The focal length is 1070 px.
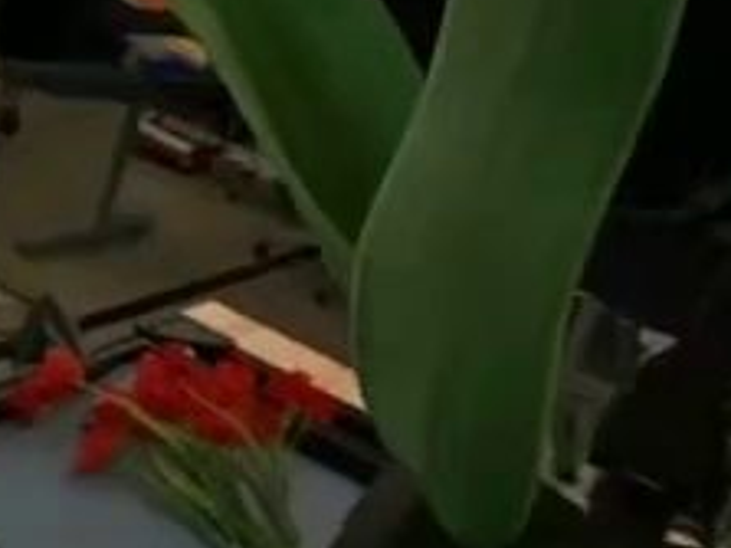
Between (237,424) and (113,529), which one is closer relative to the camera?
(113,529)

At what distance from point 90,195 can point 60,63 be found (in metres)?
3.802

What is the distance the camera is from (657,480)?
2.143 ft

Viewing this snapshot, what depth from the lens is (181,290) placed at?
334.6cm

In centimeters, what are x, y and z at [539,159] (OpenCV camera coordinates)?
(1.3, -0.9, 8.3)

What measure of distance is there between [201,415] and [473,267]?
0.586 m

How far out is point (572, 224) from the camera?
0.275ft

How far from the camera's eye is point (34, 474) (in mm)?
599

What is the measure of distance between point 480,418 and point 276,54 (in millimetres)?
36

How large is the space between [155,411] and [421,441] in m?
0.585

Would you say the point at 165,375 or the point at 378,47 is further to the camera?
the point at 165,375

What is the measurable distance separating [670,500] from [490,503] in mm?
614

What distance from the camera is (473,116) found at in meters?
0.083

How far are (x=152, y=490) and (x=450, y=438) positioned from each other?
1.841 ft

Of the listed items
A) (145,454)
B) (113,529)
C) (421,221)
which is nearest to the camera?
(421,221)

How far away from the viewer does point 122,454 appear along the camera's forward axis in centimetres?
63.4

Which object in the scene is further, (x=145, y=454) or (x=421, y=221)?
(x=145, y=454)

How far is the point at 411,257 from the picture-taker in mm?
86

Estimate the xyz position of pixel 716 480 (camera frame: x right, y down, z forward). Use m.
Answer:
(0.213, 0.126, 0.634)

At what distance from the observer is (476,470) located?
0.295ft

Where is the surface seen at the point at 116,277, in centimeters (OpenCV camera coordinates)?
(-75.8, 1.4, 325.1)

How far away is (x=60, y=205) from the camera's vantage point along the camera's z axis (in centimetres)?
362.6

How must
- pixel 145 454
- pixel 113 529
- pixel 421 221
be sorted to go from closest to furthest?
pixel 421 221, pixel 113 529, pixel 145 454
